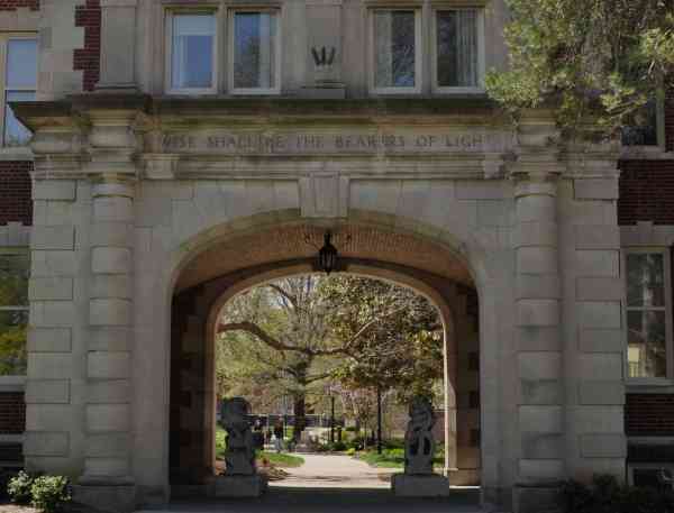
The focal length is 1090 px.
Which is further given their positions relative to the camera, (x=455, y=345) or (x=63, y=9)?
(x=455, y=345)

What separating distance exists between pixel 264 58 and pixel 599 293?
609 cm

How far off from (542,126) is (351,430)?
4584 centimetres

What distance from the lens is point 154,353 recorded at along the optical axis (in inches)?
615

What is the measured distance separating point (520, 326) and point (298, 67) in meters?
5.04

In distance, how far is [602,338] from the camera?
15.4 m

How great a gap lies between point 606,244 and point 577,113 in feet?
7.58

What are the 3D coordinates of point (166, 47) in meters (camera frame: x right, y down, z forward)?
(-2.57, -3.16, 16.42)

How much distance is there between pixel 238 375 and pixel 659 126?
22.9 m

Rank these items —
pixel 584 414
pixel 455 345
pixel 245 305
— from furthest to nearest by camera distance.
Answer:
pixel 245 305 > pixel 455 345 > pixel 584 414

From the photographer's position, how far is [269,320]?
3622 cm

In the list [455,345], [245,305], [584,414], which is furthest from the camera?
[245,305]

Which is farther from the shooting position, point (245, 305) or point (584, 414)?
point (245, 305)

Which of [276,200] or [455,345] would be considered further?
[455,345]

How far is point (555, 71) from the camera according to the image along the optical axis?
43.5 ft

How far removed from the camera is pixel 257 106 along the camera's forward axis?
15578mm

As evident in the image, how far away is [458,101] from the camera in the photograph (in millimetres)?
15516

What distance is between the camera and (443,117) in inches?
615

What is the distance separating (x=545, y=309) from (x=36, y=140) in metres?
7.75

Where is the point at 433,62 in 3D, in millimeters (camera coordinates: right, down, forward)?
(1451, -2937, 16406)

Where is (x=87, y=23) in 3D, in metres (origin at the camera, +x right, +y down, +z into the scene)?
(-3.78, -3.53, 16.41)

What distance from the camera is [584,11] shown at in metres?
12.7

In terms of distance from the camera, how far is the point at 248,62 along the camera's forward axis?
1655cm
